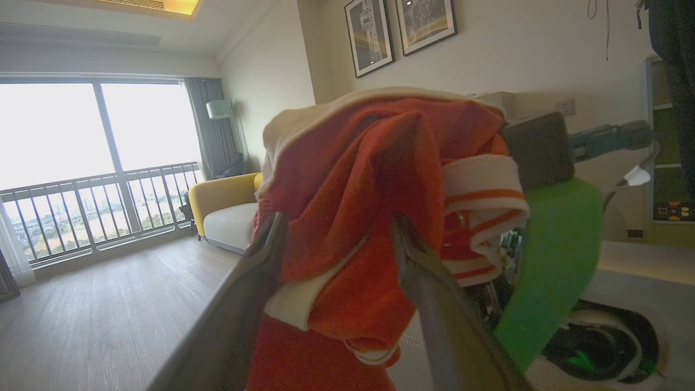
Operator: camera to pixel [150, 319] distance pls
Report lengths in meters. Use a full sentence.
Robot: Measured from the camera, pixel [150, 319] is 1.30 m away.
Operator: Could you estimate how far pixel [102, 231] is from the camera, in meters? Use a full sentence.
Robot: Judging by eye, pixel [102, 231] is 2.64 m from the camera.
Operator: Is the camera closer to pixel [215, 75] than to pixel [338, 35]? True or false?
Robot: False
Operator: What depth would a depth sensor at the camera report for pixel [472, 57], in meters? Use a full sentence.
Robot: The camera depth at pixel [472, 57] is 1.55 m.
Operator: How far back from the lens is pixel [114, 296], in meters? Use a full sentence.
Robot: The picture puts pixel [114, 296] at a depth of 1.65 m.
